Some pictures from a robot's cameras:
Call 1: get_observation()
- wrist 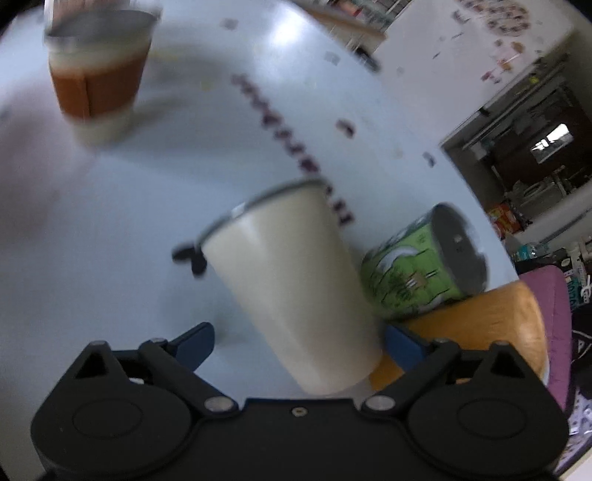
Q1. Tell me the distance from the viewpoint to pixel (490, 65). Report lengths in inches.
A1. Around 53.7 inches.

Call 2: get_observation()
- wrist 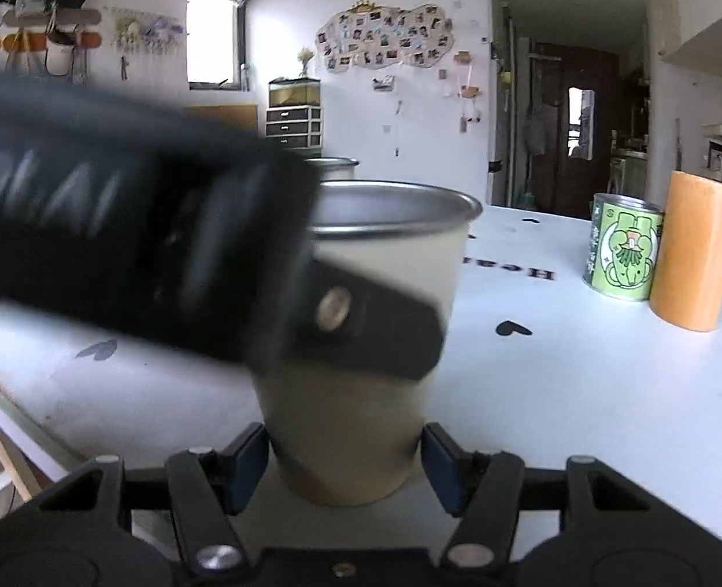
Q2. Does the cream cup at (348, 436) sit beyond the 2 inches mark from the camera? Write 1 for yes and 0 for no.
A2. 1

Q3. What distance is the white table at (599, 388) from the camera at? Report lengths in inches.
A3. I'd estimate 8.1 inches.

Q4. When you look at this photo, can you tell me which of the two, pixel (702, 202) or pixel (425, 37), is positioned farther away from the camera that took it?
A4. It would be pixel (425, 37).

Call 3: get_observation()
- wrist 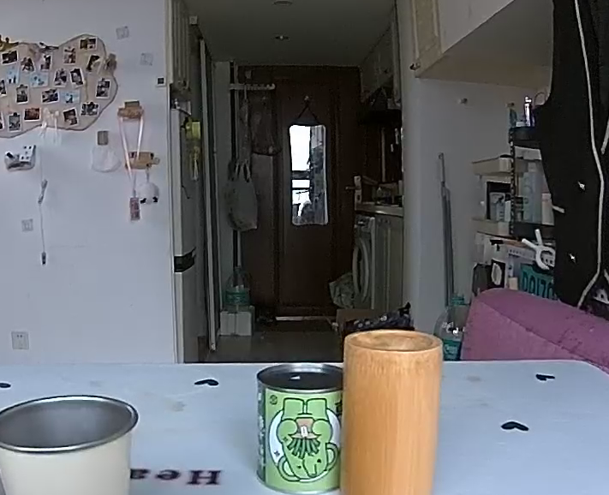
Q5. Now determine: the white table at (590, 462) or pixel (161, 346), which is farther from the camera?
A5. Pixel (161, 346), it's more distant.

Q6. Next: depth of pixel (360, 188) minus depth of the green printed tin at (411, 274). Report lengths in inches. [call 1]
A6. I'd say 3.8 inches.

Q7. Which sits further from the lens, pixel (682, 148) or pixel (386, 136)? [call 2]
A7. That's pixel (386, 136).

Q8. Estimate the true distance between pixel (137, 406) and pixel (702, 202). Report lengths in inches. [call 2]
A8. Roughly 15.6 inches in a straight line.

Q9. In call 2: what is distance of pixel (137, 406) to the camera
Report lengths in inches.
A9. Somewhere near 7.5 inches.

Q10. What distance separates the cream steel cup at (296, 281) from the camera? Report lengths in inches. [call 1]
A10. It's about 4.3 inches away.

